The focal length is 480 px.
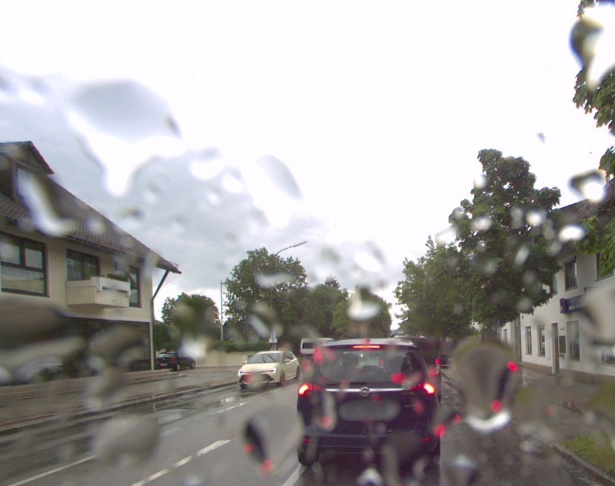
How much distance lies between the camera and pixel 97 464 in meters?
6.67

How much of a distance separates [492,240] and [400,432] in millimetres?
11401

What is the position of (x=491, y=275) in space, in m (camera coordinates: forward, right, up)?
(14.88, 6.01, -0.96)

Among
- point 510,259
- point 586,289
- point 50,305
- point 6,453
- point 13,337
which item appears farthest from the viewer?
point 13,337

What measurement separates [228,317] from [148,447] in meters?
40.4

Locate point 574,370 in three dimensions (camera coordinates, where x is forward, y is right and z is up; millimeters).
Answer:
(17043, 10687, -4849)

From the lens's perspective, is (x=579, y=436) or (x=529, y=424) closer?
(x=579, y=436)

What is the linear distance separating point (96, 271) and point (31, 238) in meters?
3.95

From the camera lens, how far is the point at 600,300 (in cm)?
1359

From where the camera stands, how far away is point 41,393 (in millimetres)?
18155

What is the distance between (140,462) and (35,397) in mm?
12950

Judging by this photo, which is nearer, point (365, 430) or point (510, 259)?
point (365, 430)

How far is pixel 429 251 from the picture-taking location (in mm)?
45020

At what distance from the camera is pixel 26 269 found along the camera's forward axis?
2110cm

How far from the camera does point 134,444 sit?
26.9 ft

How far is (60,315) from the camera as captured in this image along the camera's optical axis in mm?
22172

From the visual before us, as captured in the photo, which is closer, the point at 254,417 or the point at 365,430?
the point at 365,430

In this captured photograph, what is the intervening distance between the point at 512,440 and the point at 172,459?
16.7 feet

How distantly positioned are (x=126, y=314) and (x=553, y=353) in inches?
845

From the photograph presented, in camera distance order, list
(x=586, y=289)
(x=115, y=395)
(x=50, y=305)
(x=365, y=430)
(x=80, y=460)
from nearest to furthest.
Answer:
(x=365, y=430)
(x=80, y=460)
(x=586, y=289)
(x=115, y=395)
(x=50, y=305)

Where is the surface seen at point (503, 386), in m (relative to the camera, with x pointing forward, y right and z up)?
(14.80, 6.66, -4.67)

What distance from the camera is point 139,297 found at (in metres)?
28.0

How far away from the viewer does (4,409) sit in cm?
1449
